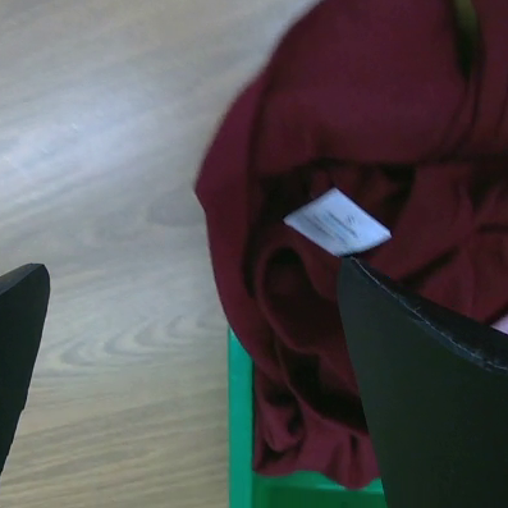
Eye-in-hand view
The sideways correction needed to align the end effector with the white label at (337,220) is 5.8 cm right.
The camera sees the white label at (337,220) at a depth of 20.8 cm.
